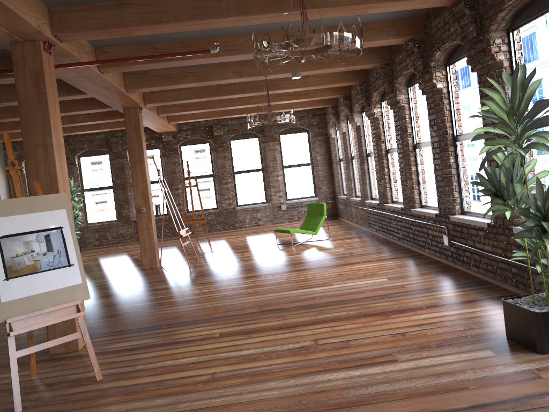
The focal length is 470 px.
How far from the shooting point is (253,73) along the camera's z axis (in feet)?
25.3

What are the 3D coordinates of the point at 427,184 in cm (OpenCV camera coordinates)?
(240, 1, 745)

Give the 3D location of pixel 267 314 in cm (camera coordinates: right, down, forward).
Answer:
(-8, 143, 519)

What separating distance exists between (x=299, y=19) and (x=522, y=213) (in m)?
2.09

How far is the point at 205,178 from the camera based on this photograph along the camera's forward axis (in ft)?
46.2

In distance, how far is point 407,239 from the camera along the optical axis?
8.19m

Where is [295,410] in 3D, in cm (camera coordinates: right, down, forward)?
(13, 144, 303)

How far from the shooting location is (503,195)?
3.62m

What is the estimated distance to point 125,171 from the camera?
45.2 ft

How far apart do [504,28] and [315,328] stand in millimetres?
3559

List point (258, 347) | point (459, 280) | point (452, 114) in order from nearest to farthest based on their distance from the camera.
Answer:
point (258, 347), point (459, 280), point (452, 114)

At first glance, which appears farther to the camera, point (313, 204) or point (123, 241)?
point (123, 241)

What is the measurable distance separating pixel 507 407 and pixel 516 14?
12.0 ft

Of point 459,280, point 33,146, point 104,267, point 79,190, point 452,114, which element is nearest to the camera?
point 33,146

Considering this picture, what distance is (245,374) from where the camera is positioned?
12.0ft

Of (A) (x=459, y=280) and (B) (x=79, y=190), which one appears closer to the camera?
(A) (x=459, y=280)

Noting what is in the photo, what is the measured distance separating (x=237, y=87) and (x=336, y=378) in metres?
6.70

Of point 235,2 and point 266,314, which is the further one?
point 266,314

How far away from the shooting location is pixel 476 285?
17.6ft

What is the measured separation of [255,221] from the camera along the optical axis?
14.1 m

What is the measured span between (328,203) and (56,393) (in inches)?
435

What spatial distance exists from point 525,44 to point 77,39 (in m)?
4.48

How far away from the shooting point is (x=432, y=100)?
6.47 metres
